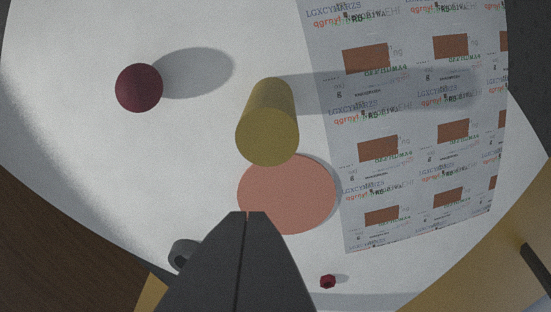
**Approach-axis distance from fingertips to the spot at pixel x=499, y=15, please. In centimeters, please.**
12.4

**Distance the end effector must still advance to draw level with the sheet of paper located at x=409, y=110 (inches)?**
5.1

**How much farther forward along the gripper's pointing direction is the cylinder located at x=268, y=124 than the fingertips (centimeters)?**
4.8

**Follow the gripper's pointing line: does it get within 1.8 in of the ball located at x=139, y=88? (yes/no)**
no

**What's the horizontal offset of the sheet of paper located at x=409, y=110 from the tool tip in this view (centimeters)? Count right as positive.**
+13.6

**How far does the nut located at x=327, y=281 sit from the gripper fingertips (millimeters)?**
261

